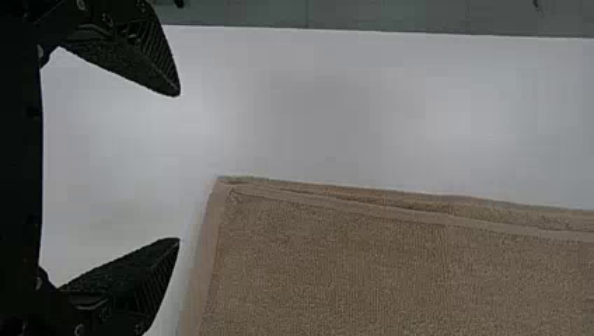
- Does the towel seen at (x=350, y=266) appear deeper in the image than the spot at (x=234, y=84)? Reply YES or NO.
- NO.
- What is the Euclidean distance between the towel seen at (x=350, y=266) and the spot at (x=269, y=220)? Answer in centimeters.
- About 8.0 centimeters.
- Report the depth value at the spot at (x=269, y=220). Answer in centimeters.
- About 26.8 centimeters.
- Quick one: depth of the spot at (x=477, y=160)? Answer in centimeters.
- About 30.0 centimeters.
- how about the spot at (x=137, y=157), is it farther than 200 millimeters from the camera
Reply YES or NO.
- YES.
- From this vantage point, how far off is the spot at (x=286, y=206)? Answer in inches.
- About 10.8 inches.
